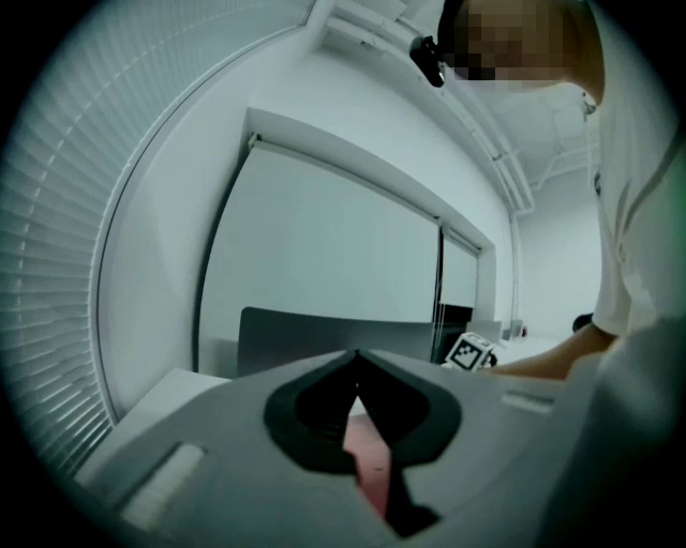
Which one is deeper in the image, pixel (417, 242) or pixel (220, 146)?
pixel (417, 242)
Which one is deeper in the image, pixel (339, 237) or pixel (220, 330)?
pixel (339, 237)
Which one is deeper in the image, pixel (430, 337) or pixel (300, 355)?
pixel (430, 337)
